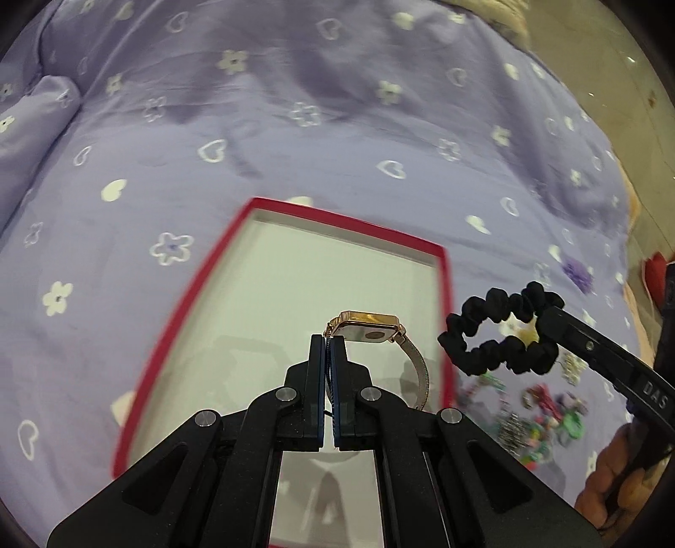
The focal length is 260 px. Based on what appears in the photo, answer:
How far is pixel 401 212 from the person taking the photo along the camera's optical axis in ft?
0.969

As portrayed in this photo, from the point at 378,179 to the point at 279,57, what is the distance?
0.234m

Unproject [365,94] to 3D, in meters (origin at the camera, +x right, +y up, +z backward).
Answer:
(0.060, 0.275, -0.318)

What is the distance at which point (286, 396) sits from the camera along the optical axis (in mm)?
78

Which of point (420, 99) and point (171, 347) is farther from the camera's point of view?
point (420, 99)

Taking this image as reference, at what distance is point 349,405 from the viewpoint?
7.5 cm

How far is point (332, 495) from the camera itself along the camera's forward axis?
0.131 m

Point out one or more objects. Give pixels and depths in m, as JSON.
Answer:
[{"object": "rose-gold wristwatch", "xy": [369, 330], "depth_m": 0.123}, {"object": "red-rimmed white tray", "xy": [447, 304], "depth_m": 0.217}, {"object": "scrunchie", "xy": [502, 329], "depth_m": 0.234}]

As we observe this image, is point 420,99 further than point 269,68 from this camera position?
Yes

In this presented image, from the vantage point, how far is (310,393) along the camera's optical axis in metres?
0.082

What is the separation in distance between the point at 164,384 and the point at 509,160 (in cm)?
61.7

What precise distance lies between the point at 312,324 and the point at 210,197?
0.591ft

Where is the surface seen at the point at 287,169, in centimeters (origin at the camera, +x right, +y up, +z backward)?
(-4.6, 13.2, -29.6)

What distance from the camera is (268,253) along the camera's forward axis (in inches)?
9.78

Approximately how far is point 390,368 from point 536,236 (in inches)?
15.71

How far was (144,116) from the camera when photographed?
0.884 ft

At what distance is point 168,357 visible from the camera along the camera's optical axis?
160 mm

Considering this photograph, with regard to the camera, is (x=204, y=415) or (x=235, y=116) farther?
(x=235, y=116)
